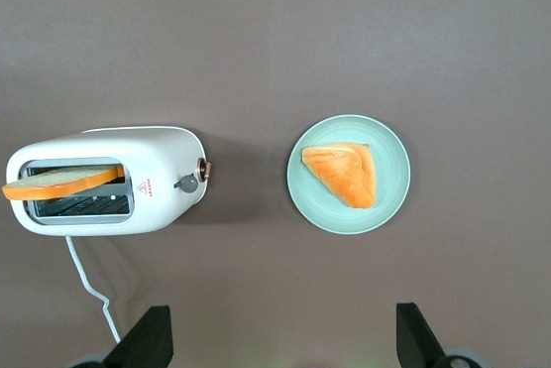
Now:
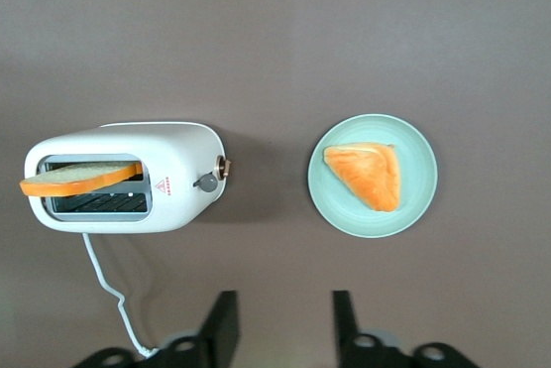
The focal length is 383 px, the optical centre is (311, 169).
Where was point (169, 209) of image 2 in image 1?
[151, 210]
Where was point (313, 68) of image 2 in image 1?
[289, 72]
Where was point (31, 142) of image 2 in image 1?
[13, 148]
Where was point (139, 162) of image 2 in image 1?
[120, 165]
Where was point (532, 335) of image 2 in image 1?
[506, 324]
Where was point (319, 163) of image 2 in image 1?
[297, 163]
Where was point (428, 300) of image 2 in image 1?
[406, 293]
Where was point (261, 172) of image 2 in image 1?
[241, 173]
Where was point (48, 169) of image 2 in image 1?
[30, 174]
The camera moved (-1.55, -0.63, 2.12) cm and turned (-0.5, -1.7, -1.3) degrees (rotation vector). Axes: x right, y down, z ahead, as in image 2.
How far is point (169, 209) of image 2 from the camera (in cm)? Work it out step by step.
In image 1: (151, 210)
Lens distortion: small
With the camera's turn undone = (151, 210) rotated by (0.5, 1.7, 1.3) degrees = (163, 203)
Disparity in x = 163 − 169 = -6 px, too small to triangulate
Estimated depth ≈ 47.7 cm
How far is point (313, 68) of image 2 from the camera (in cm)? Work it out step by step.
In image 1: (289, 72)
Lens distortion: small
With the camera's turn undone = (289, 72) rotated by (0.5, 1.7, 1.3) degrees = (303, 68)
Disparity in x = 303 − 313 = -10 px
Pixels from centre = 303 − 311 = -8 px
Depth = (focal length × move right − pixels from centre × move ahead) ÷ disparity = (383 × (-1.55) − (-8) × 2.12) ÷ (-10) = (-593.65 − (-16.96)) ÷ (-10) = -576.69 ÷ (-10) = 57.7 cm
